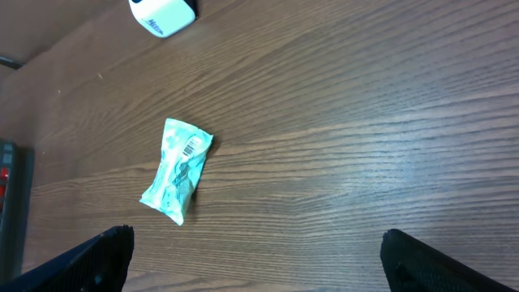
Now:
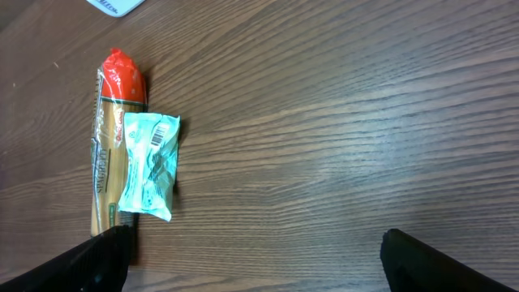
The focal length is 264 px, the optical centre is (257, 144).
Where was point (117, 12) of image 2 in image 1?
[163, 33]
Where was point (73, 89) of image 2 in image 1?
[114, 98]
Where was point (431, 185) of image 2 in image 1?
[448, 203]
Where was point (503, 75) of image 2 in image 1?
[516, 107]
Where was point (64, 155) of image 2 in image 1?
[99, 158]
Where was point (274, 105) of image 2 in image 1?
[303, 122]
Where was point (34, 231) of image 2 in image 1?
[62, 227]
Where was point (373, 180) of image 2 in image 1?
[393, 196]
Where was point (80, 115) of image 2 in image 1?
[118, 122]
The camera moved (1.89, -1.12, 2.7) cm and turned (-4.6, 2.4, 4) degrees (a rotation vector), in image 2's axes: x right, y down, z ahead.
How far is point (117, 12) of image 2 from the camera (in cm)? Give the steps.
Same point in image 1: (163, 33)
Lens distortion: small
With the camera's turn undone = (163, 33) rotated by (4.6, -2.4, -4) degrees = (138, 13)
Disparity in x = 138 − 117 = 21 px
Pixels from centre = 138 − 257 = -119 px
Depth = (focal length × move right − pixels from centre × move ahead) / disparity = (264 × 1.89 − (-119) × 2.7) / 21 = (498.96 − (-321.3)) / 21 = 820.26 / 21 = 39.1 cm
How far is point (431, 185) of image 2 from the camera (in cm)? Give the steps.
Same point in image 1: (448, 203)
Lens distortion: small
With the camera's turn undone = (448, 203) rotated by (4.6, -2.4, -4) degrees = (432, 167)
Disparity in y = 167 − 185 = -18 px
Pixels from centre = 167 − 144 = 23 px
Depth = (focal length × move down − pixels from centre × move ahead) / disparity = (264 × (-1.12) − 23 × 2.7) / (-18) = (-295.68 − 62.1) / (-18) = -357.78 / (-18) = 19.9 cm
